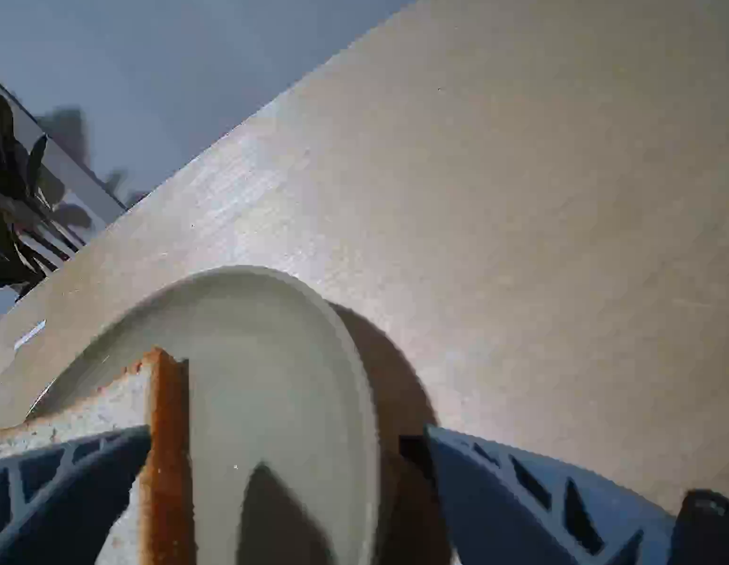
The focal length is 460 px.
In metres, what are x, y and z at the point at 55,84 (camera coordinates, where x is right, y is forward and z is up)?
(-1.017, 1.358, 0.683)

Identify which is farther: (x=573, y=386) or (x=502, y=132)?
(x=502, y=132)

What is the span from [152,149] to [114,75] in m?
0.28

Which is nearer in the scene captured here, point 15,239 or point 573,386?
point 573,386

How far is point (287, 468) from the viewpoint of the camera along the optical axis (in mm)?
134

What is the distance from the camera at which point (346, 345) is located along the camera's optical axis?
13.1 centimetres

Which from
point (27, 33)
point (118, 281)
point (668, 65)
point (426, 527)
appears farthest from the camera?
point (27, 33)

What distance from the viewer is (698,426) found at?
97 mm

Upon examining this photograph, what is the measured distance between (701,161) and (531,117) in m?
0.07

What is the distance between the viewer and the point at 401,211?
19.5 cm

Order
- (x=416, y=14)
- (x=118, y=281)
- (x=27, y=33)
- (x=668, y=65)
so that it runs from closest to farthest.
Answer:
(x=668, y=65) < (x=118, y=281) < (x=416, y=14) < (x=27, y=33)

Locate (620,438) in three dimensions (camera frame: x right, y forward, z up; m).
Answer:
(0.058, 0.103, -0.034)

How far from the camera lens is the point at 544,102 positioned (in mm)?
196

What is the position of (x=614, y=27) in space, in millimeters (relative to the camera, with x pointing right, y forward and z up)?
(117, 207, 117)

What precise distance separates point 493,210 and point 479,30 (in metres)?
0.16

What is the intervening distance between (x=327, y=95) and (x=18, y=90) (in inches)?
63.20

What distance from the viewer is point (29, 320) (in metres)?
0.36

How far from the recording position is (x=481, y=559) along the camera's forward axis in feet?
0.27

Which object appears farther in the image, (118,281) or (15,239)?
(15,239)

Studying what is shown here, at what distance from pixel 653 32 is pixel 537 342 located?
6.26 inches

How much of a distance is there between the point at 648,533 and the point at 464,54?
0.25m

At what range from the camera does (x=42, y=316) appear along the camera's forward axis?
1.142ft

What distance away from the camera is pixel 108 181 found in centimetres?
160.1
